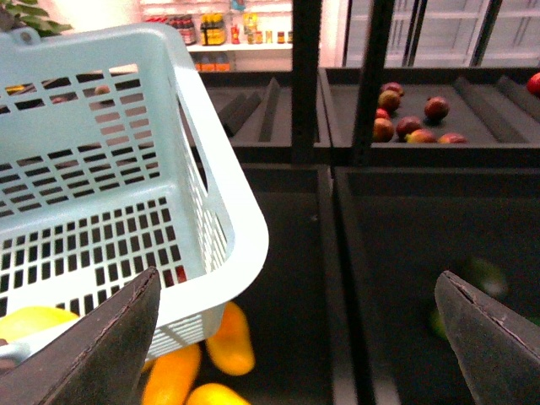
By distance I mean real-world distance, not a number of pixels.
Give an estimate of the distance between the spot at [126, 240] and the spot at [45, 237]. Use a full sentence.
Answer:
The segment joining the spot at [126, 240] and the spot at [45, 237] has a length of 98 mm.
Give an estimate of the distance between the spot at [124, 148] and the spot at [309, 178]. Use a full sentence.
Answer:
The segment joining the spot at [124, 148] and the spot at [309, 178] has a length of 485 mm.
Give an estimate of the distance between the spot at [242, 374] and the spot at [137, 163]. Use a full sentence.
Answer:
The segment joining the spot at [242, 374] and the spot at [137, 163] has a length of 297 mm.
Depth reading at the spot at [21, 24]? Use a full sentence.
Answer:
Seen from the camera, the spot at [21, 24] lies at a depth of 289 mm.
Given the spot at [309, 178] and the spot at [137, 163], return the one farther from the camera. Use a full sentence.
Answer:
Of the spot at [309, 178] and the spot at [137, 163], the one with the larger depth is the spot at [309, 178].
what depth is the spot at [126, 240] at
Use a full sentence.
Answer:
Measured from the camera, the spot at [126, 240] is 394 mm away.
